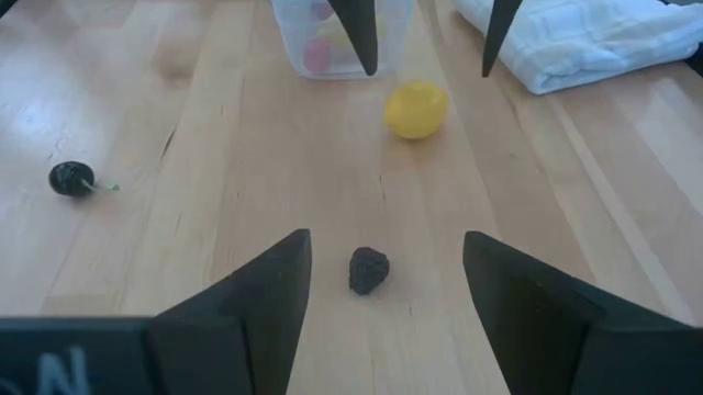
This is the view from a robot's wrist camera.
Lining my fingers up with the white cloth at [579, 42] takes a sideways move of 182 mm to the right.
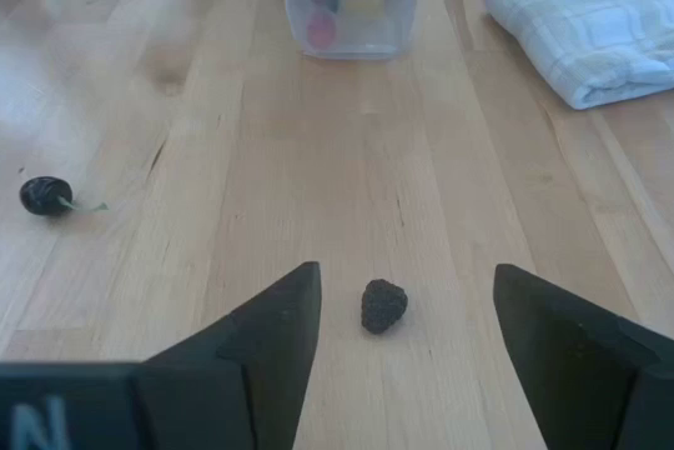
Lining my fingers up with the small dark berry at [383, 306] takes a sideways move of 2 mm to the left.
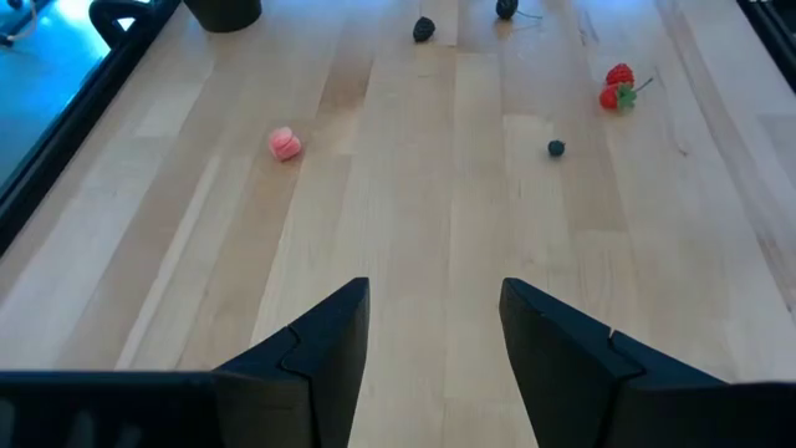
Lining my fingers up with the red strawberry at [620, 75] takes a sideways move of 202 mm to the right.
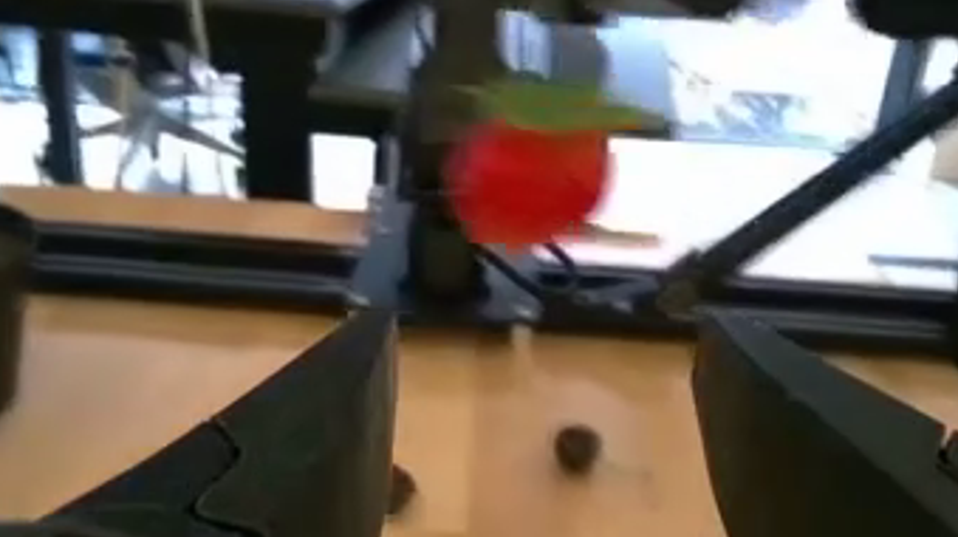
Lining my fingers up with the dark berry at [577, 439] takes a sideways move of 48 mm to the right.
